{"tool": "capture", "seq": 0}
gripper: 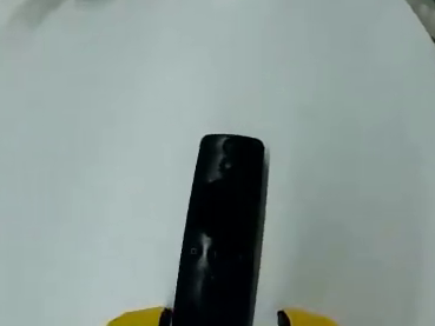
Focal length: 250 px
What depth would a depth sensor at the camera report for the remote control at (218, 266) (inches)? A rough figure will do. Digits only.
4
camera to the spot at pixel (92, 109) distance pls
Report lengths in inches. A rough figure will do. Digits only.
7
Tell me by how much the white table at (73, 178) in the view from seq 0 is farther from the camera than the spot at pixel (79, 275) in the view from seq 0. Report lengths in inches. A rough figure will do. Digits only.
1
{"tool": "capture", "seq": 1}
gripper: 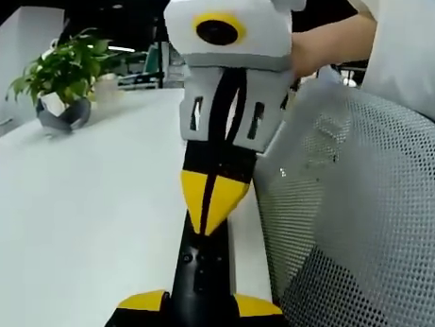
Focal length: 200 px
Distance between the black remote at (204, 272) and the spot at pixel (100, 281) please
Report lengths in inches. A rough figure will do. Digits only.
3
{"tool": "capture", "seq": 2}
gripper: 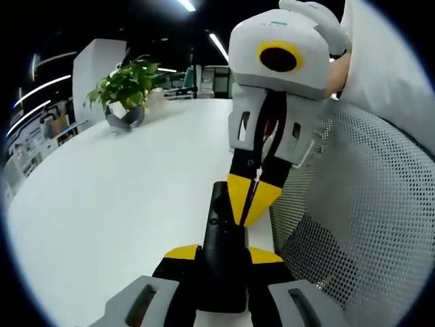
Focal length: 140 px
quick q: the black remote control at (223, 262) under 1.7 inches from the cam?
no
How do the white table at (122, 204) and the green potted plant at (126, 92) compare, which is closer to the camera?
white table
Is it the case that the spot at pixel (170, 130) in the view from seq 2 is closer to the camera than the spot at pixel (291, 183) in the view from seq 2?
no
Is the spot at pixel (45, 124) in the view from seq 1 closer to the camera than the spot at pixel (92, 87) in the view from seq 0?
no
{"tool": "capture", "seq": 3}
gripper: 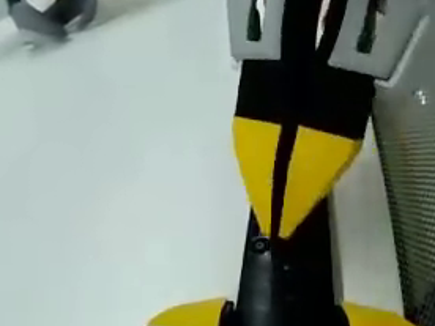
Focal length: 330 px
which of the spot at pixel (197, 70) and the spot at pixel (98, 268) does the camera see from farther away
spot at pixel (197, 70)
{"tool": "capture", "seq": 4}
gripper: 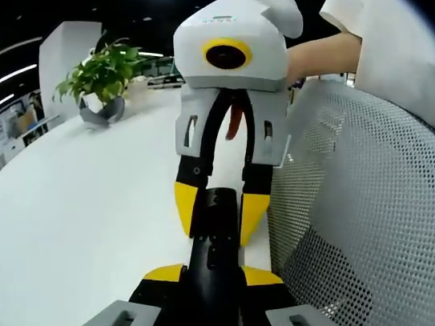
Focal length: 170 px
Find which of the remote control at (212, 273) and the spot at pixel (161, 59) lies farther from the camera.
spot at pixel (161, 59)
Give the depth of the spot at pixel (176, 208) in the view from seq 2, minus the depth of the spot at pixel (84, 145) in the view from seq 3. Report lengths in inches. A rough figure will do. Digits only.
-3
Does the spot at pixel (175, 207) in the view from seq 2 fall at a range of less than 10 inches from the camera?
yes
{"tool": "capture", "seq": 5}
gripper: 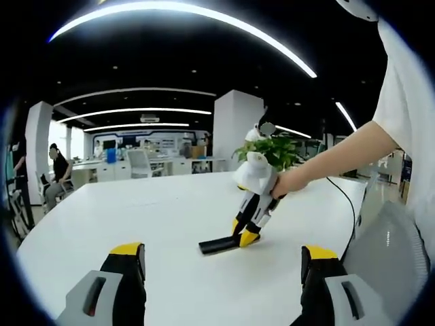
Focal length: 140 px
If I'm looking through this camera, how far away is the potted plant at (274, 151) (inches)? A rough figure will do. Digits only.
28
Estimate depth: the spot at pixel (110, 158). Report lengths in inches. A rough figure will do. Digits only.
96
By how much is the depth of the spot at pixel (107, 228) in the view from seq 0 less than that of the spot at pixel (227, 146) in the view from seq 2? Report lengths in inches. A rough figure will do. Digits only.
7
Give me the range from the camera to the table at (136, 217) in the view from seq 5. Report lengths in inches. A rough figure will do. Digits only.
16
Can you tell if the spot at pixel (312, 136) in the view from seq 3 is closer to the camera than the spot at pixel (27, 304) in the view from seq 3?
yes
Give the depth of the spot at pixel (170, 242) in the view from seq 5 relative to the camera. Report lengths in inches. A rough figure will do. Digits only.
12
